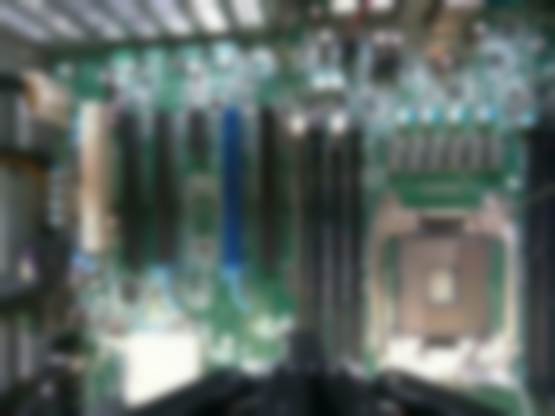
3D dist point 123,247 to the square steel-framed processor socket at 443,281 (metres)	0.19
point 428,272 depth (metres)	0.19
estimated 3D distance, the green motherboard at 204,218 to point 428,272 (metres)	0.13
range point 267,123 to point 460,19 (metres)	0.11
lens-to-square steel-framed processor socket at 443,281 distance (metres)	0.19
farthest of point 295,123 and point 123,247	point 123,247
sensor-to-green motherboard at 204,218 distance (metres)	0.20
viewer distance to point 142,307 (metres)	0.21
